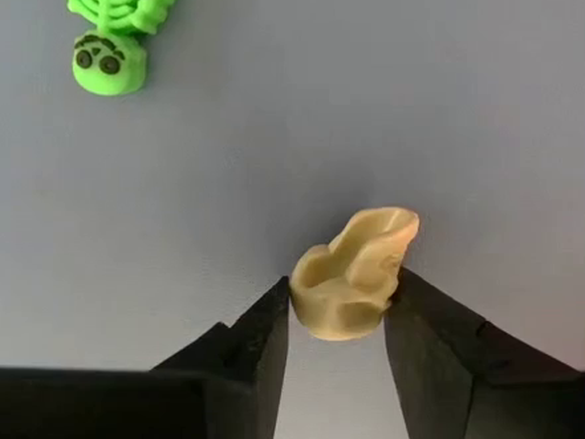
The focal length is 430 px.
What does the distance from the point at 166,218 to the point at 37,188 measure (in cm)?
3.1

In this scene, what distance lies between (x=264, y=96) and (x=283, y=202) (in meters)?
0.024

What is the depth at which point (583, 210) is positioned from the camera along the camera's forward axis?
97 mm

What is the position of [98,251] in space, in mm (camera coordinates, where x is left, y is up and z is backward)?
(48, -8, -105)

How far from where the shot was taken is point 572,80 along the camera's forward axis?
0.285 ft

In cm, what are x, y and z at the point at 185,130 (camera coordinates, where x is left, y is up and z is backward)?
(2.3, 1.9, -9.3)

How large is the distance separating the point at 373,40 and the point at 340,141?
21 mm

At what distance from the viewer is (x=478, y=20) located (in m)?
0.083

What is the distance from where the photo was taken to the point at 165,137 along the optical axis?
94 millimetres

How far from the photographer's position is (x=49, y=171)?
0.098m

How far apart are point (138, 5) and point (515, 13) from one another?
71 millimetres

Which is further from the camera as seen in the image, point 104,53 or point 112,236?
point 112,236

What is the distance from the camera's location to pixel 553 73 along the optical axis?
0.087 metres

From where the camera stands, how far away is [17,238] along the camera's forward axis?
0.343ft

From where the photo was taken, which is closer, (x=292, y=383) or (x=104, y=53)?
(x=104, y=53)

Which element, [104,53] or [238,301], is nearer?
[104,53]

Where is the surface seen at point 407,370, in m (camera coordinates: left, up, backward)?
(-0.023, -0.030, -0.085)

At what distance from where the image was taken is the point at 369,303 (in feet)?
0.293

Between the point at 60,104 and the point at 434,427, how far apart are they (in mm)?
98

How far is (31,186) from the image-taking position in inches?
3.91

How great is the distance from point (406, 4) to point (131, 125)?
0.202 ft
